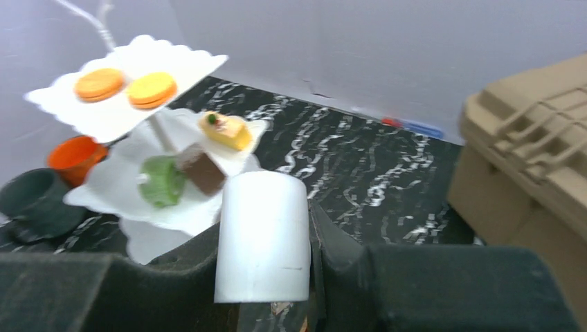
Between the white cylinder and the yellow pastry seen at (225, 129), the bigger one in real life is the yellow pastry.
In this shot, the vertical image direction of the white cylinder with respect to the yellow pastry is down.
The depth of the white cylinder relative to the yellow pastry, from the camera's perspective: closer.
